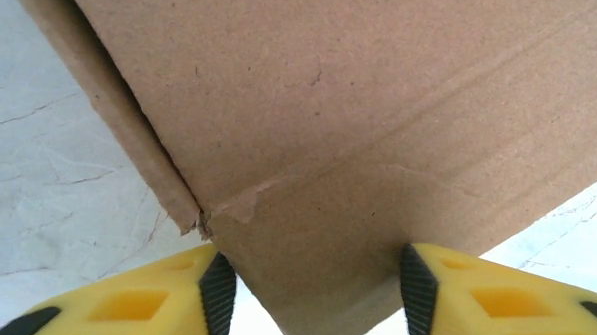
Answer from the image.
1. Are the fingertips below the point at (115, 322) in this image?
no
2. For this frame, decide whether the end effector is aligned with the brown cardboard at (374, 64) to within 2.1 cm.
no
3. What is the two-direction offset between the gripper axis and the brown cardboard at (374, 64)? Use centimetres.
1.2 to the right and 4.6 up
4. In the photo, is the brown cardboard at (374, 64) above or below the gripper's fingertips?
above
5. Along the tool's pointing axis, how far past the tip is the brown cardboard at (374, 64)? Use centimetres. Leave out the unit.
1.0
